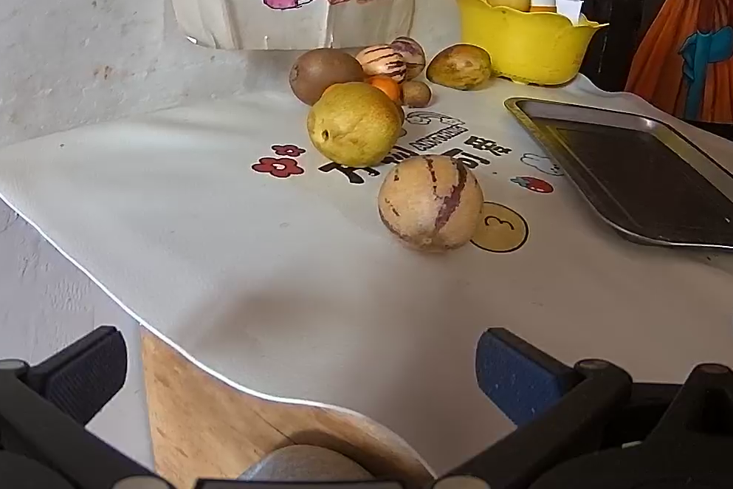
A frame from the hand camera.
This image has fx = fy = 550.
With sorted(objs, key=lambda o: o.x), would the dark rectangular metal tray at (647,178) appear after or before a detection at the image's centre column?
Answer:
after
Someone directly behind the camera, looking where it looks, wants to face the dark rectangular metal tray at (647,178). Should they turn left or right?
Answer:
right
